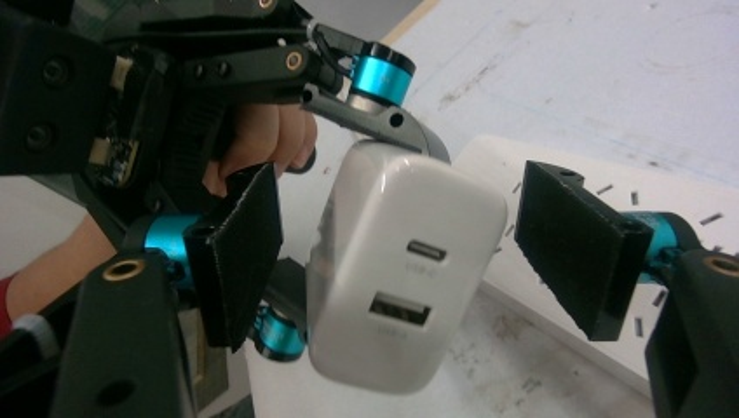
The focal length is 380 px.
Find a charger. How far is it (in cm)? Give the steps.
Pixel: (401, 269)
Endpoints: (354, 385), (436, 160)
Apparent size = √((436 - 354)² + (385 - 160)²) = 239 px
Actual size ≈ 4.0 cm
Distance from the camera = focal length · actual size / apparent size = 380 · 4.0 / 239 = 6.4 cm
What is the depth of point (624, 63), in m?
0.258
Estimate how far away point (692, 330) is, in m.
0.068
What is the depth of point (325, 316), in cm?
6.2
